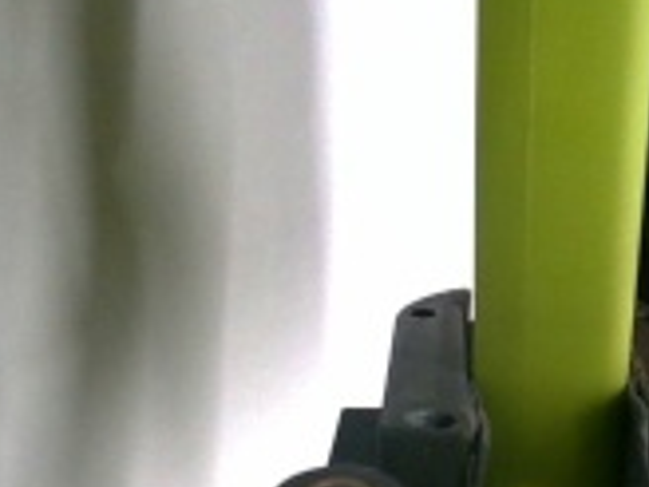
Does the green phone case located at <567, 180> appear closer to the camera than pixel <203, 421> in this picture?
Yes.

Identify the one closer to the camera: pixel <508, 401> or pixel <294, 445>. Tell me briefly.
pixel <508, 401>

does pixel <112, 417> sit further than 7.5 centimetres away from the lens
Yes.

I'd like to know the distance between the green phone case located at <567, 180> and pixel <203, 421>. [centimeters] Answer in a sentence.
It's about 9.3 centimetres.

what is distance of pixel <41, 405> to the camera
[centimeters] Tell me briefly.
Looks like 11.7 centimetres.

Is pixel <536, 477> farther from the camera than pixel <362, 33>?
No.

